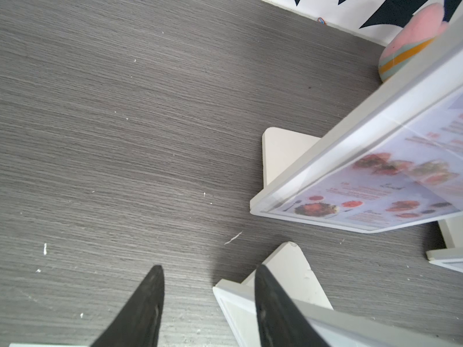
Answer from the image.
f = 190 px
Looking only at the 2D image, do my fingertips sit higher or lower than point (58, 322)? Higher
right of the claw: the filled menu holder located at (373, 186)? Yes
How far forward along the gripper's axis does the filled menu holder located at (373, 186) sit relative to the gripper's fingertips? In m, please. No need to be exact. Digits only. 0.06
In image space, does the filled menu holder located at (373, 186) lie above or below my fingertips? Above
